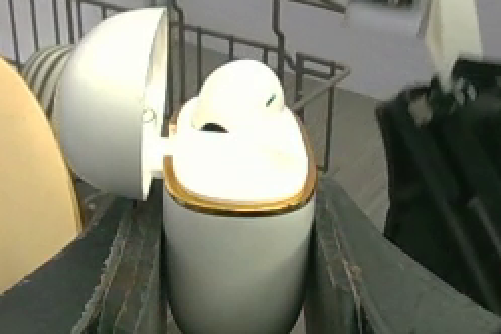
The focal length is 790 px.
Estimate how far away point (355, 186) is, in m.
0.701
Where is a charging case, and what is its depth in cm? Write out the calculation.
Position in the image: (234, 161)
Endpoints: (104, 20), (299, 308)
Size in the image = sqrt((299 - 104)**2 + (308 - 20)**2) = 348 px
Physical size ~ 5.3 cm
Depth = focal length * physical size / size in the image = 790 * 5.3 / 348 = 12.0 cm
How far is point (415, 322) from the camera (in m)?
0.079
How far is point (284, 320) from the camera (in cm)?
11.8
